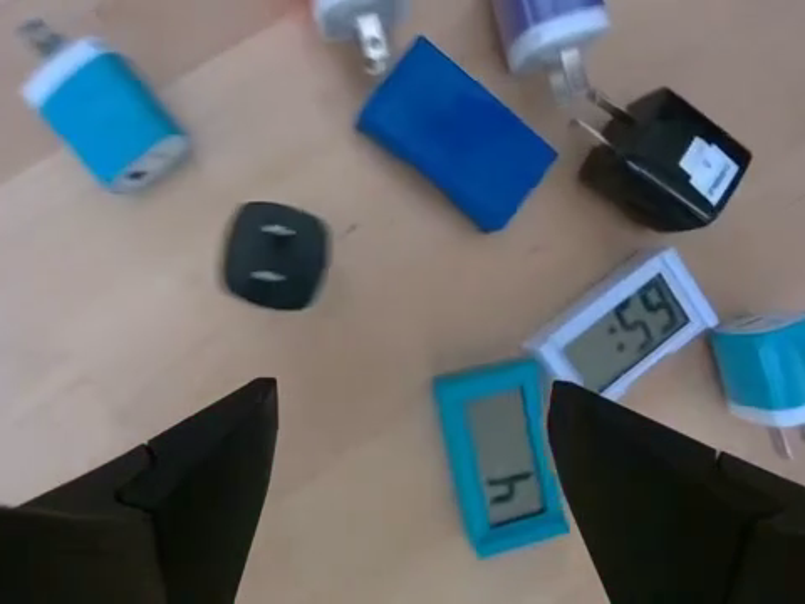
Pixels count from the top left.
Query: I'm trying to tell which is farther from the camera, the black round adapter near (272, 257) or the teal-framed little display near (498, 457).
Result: It would be the teal-framed little display.
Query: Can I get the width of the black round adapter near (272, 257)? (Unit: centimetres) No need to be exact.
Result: 3cm wide.
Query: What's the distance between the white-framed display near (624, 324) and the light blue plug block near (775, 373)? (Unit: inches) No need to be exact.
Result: They're about 2in apart.
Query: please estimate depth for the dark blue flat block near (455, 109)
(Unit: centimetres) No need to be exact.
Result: 18cm from the camera.
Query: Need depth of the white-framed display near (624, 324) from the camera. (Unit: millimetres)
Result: It's about 198mm away.
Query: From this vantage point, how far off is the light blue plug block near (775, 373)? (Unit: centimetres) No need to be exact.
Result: Looks like 19cm.
